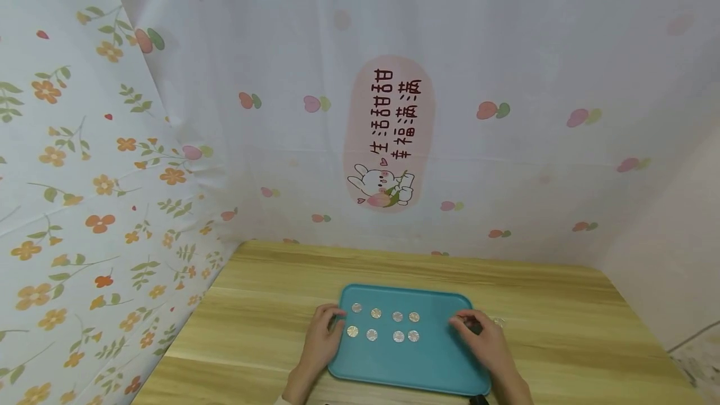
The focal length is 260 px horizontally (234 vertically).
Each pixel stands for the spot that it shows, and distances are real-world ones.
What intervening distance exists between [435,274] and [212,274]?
1.885ft

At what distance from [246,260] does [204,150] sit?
0.375 m

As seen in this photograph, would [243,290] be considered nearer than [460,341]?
No

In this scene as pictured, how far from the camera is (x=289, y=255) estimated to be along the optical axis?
2.442 ft

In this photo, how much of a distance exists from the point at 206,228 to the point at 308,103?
1.322 feet

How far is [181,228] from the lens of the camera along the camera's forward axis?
57.1cm

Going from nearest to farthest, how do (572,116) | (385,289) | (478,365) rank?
(572,116)
(478,365)
(385,289)

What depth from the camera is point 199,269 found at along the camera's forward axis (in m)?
0.637

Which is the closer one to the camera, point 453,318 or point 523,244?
point 453,318

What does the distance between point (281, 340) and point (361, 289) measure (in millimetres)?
209

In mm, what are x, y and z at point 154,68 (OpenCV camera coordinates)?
(-298, -220, 389)

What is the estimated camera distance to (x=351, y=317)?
0.592 metres

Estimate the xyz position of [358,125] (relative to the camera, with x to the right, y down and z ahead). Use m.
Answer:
(0.004, -0.162, 0.495)

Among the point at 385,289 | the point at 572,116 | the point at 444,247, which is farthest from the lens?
the point at 444,247

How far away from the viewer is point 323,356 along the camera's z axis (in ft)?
1.589

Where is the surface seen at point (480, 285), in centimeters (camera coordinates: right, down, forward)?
(30.9, 22.6, 65.6)

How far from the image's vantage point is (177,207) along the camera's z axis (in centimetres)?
54.0

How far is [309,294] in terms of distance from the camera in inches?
25.09

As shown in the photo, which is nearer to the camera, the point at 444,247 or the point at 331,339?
the point at 331,339

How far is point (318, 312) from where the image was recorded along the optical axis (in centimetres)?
56.0

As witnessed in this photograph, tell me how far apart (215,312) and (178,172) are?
360mm

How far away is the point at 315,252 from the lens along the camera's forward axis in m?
0.751

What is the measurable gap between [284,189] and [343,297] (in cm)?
31.9
